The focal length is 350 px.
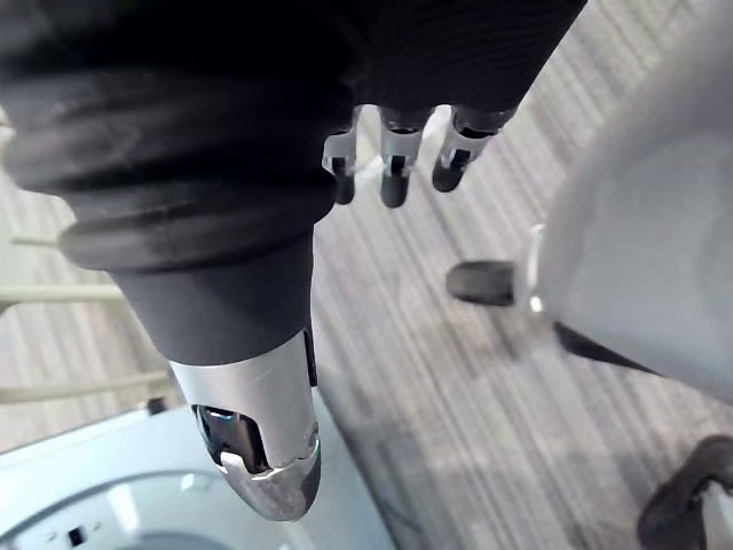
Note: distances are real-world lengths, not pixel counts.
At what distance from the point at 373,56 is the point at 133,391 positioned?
1.160 m

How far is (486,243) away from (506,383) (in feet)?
0.714

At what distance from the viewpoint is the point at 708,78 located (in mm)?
99

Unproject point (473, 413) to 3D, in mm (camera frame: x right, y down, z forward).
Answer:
(183, 201, 553)

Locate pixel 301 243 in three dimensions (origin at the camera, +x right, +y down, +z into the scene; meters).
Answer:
(-0.010, -0.008, 0.063)

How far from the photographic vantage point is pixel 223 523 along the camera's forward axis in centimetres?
42.3

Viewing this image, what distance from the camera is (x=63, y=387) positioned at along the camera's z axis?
736 mm

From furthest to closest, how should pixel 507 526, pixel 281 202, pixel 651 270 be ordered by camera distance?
pixel 507 526 → pixel 651 270 → pixel 281 202

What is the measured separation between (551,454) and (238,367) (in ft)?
1.919

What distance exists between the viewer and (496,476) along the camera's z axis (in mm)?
541

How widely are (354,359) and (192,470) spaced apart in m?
0.308

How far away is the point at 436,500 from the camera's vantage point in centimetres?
58.6

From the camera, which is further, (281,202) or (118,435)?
(118,435)

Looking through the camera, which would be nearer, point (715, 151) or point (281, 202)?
point (281, 202)

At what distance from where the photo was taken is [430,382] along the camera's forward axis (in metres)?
0.583

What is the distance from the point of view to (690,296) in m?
0.099

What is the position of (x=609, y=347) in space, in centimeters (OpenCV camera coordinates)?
(10.4, 2.5, 14.3)

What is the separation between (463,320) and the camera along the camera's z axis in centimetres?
55.6

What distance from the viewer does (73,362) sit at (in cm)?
112.3

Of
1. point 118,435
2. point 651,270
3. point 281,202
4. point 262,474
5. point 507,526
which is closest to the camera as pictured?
point 281,202

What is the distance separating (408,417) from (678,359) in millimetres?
537

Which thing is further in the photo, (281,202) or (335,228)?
(335,228)

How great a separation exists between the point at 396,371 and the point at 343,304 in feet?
0.518
